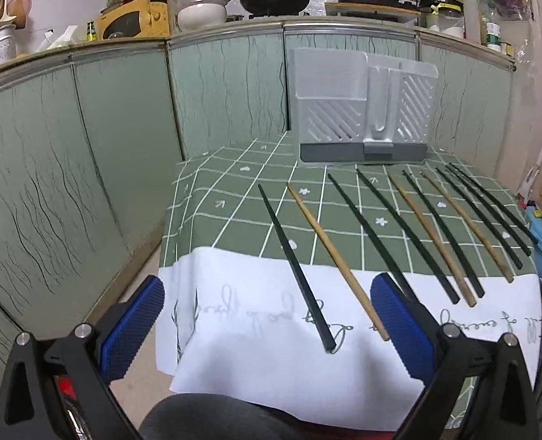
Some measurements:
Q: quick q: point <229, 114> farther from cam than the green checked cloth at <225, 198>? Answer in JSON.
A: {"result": true}
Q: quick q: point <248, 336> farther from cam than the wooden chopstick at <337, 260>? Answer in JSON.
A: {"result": false}
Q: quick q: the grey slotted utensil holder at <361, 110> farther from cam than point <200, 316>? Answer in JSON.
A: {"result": true}
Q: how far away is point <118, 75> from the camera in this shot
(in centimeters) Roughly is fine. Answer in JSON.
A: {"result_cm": 56}
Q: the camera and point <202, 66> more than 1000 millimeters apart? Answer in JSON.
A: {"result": false}
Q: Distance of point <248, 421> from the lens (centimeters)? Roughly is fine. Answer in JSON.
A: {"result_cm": 13}
